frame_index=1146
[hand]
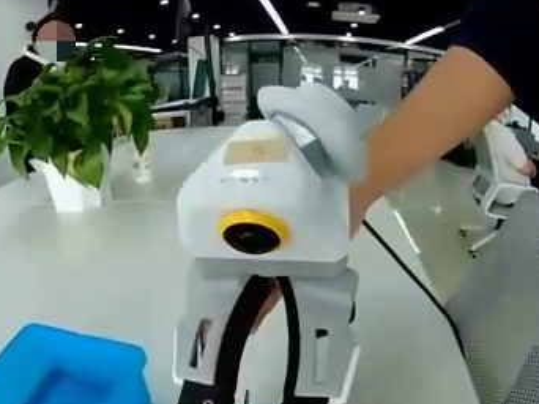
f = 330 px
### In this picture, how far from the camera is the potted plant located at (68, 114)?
Around 0.447 m.

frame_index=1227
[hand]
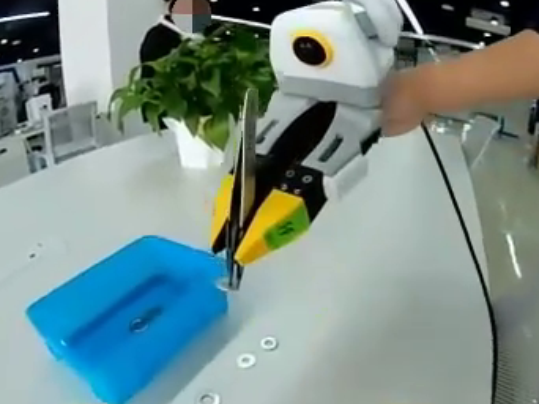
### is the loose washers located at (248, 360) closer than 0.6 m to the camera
Yes.

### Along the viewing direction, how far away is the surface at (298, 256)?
Around 0.410 m.

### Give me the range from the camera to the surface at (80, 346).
Around 0.250 m.

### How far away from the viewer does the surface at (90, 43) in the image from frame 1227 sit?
Around 2.707 m.

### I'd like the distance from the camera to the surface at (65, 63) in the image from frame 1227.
Around 2.999 m.

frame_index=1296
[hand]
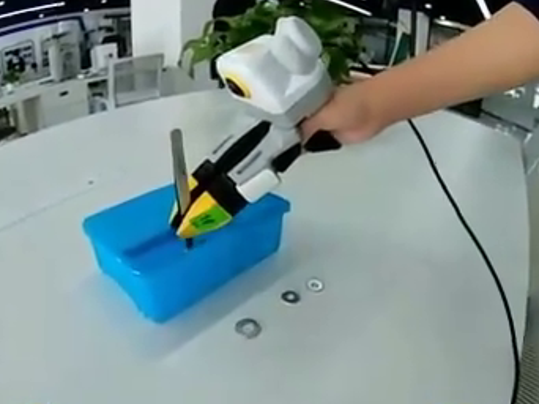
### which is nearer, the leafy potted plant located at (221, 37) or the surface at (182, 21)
The leafy potted plant located at (221, 37).

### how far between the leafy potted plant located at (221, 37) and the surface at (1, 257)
Around 0.619 m.

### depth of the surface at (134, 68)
Around 2.319 m.

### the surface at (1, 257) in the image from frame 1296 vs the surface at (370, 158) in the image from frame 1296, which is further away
The surface at (370, 158) in the image from frame 1296.

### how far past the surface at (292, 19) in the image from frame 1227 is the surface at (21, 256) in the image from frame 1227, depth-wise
Around 0.219 m.

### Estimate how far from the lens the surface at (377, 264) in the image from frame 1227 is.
Around 0.397 m.

